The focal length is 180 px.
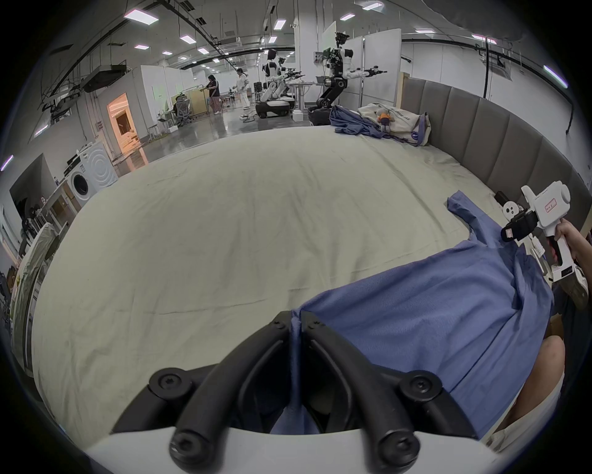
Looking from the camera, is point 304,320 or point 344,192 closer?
point 304,320

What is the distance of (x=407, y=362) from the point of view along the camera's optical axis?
10.8 centimetres

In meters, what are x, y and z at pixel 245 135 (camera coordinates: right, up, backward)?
(-0.232, 0.469, -0.690)

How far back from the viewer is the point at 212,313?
7.12 inches

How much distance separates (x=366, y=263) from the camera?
0.734ft

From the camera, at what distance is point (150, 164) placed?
1.990 ft

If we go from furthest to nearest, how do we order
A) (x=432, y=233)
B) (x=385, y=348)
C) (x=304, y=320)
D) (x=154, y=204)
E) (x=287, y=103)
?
(x=287, y=103), (x=154, y=204), (x=432, y=233), (x=385, y=348), (x=304, y=320)

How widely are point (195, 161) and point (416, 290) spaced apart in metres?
0.697

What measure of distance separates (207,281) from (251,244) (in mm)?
83

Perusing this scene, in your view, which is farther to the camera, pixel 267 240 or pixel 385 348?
pixel 267 240

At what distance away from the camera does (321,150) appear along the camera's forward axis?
0.500 meters

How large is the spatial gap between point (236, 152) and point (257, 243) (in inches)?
16.97

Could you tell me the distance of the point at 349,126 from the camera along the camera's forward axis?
0.671m

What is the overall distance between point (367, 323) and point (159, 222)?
411 millimetres

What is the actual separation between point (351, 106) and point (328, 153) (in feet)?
11.536

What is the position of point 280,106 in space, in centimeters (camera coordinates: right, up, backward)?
(-33.4, 275.5, -298.6)

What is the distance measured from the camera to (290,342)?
83 mm

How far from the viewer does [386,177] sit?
0.384 metres

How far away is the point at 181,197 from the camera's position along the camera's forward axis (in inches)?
14.16

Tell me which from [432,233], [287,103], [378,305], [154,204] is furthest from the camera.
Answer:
[287,103]

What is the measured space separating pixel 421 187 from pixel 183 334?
1.793 ft

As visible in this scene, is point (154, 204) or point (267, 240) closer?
point (267, 240)

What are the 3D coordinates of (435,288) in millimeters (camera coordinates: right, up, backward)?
(164, -60, -158)
